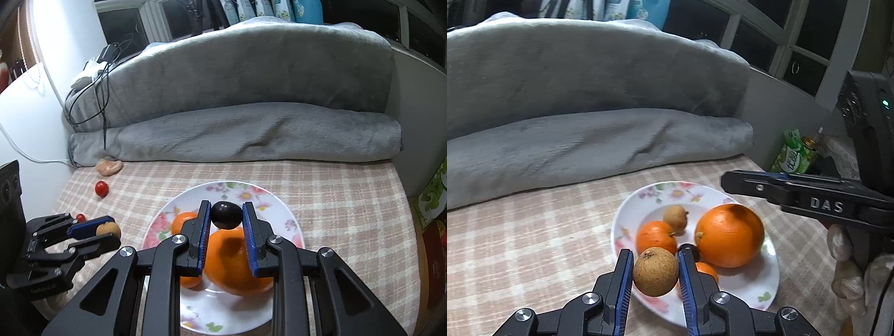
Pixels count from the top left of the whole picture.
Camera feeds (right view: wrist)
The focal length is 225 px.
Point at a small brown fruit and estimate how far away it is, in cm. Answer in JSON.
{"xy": [675, 217], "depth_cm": 23.4}
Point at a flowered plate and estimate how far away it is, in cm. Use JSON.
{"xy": [624, 210], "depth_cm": 21.8}
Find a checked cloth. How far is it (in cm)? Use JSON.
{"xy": [533, 240], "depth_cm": 20.2}
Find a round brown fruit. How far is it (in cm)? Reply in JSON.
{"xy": [655, 272], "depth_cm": 10.7}
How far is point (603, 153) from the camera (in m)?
0.288
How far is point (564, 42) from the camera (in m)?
0.199
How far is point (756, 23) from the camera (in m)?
1.094
